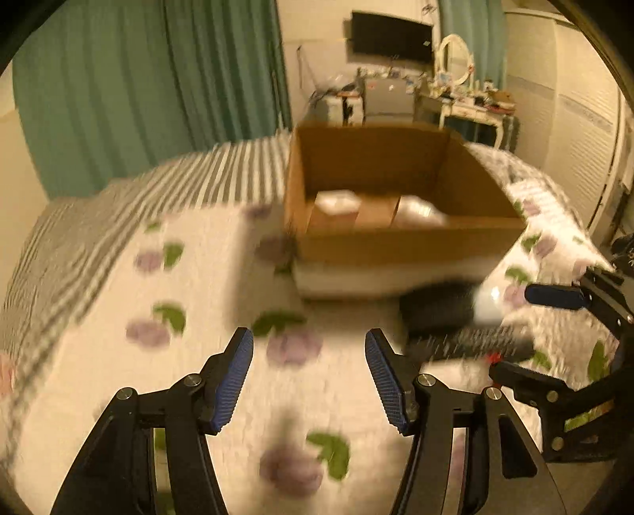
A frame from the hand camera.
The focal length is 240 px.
**When you look at this photo, can you tell me which of the two, the spot at column 218, row 200 or the spot at column 156, row 376, is positioned farther away from the camera that took it?
A) the spot at column 156, row 376
B) the spot at column 218, row 200**
B

**Give me the depth of the spot at column 404, row 91.
A) 76 cm
B) 135 cm**
B

**From the camera, how far is the spot at column 307, row 387?
A) 27 cm
B) 38 cm
C) 19 cm
D) 13 cm**
C

**Please tell me the depth of the spot at column 305, row 99 as seen from the camera.
A) 169 cm
B) 102 cm
C) 282 cm**
A

**Need the farther of the spot at column 466, row 260 and the spot at column 205, row 305 from the camera.
A) the spot at column 466, row 260
B) the spot at column 205, row 305**
B

**The spot at column 156, row 376 is how far from the spot at column 307, row 387?
A) 64 cm
B) 6 cm
C) 14 cm
D) 29 cm**
C

**Next, the distance between the spot at column 205, row 305 and the spot at column 466, row 260.
A) 12 cm
B) 5 cm
C) 3 cm
D) 25 cm**
D

